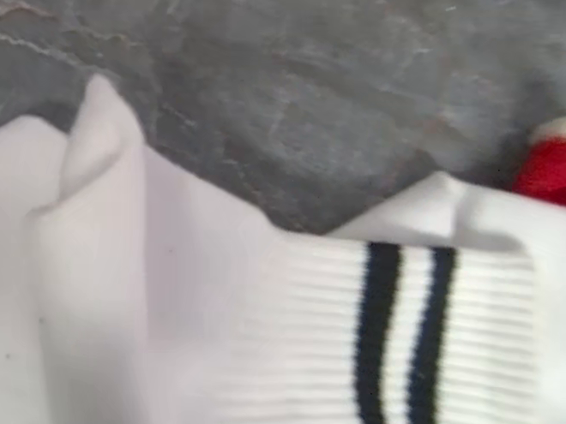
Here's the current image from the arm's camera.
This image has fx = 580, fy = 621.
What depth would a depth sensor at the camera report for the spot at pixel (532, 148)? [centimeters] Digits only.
20.0
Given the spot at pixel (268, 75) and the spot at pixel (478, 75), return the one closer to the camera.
spot at pixel (268, 75)
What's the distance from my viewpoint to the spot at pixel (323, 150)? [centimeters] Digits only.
18.2
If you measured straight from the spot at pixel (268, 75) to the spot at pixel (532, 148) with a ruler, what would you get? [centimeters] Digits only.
8.2
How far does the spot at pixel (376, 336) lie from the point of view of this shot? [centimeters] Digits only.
17.0
